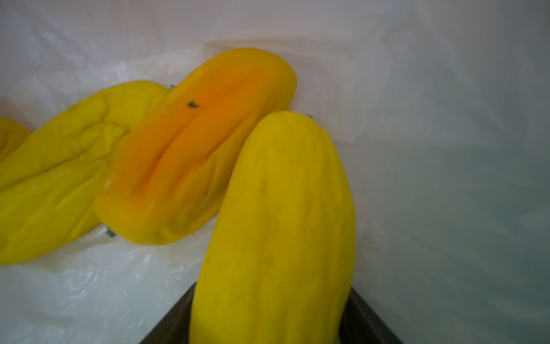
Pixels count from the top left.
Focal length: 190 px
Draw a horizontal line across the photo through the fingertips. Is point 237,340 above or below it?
In the photo, point 237,340 is below the fingertips.

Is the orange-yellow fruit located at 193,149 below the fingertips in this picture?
No.

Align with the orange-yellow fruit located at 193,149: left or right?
The orange-yellow fruit located at 193,149? left.

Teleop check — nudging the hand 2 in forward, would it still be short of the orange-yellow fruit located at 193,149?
No

